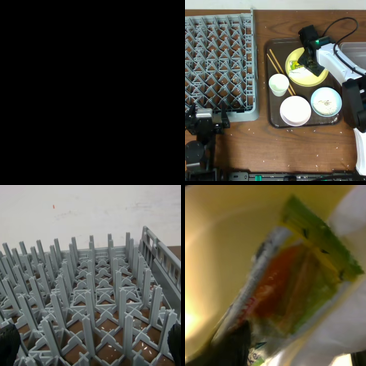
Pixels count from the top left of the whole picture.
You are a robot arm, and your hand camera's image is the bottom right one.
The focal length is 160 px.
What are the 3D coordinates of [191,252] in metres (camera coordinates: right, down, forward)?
(-0.048, -0.013, 0.101)

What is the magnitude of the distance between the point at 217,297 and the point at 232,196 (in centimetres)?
6.1

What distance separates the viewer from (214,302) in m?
0.11

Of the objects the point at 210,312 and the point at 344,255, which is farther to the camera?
the point at 210,312

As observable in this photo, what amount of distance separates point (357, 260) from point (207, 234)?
82mm

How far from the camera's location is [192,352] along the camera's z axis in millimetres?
121

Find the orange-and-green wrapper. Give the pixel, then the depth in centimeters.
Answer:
(294, 285), 7.9 centimeters

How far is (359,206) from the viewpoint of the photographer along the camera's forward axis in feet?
0.24

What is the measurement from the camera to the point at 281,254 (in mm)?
79

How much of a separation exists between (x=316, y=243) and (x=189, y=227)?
0.221 feet

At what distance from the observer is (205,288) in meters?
0.11

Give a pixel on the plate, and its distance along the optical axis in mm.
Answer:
(193, 260), 103 mm

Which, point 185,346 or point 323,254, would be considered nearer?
point 323,254

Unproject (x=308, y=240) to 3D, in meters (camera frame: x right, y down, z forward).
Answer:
(0.016, -0.017, 0.077)

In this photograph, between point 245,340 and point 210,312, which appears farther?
point 210,312

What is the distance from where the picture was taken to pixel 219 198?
0.274ft

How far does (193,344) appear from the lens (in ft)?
0.39

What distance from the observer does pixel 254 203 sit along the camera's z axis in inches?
3.38

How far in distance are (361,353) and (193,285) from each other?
0.10 metres
